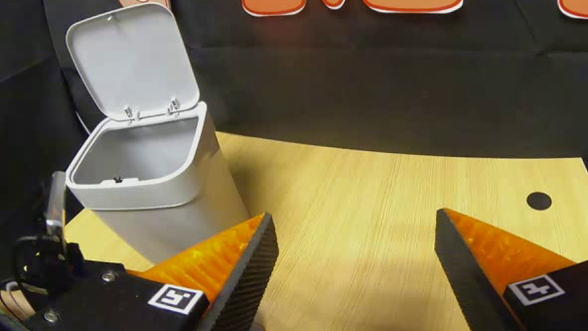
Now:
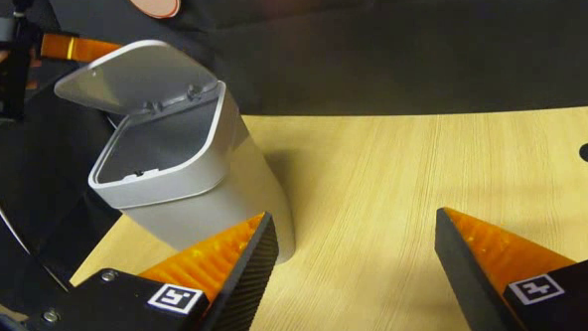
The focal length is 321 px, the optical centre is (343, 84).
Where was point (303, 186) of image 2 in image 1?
[264, 205]
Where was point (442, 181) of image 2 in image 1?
[396, 214]
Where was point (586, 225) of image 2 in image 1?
hidden
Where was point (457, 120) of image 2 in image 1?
[415, 160]
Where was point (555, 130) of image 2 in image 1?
[507, 178]
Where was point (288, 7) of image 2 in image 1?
[274, 38]
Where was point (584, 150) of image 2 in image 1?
[531, 198]
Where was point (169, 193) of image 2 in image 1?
[146, 201]
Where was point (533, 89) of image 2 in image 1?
[490, 138]
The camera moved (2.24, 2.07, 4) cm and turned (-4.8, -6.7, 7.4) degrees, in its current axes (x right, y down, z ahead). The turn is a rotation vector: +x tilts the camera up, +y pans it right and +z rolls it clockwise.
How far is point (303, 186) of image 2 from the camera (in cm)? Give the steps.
Same point in image 1: (264, 205)
Lens distortion: too large to triangulate
Estimated depth ≈ 57.0 cm
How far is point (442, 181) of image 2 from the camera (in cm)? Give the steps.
Same point in image 1: (396, 214)
Lens distortion: too large to triangulate
Estimated depth ≈ 50.4 cm
